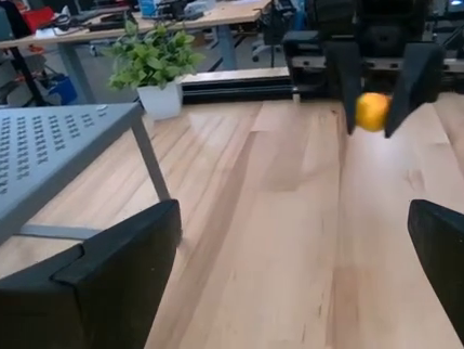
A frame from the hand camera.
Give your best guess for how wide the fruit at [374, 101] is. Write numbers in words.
twenty-three millimetres
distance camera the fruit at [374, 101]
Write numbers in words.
two hundred seventy-two millimetres
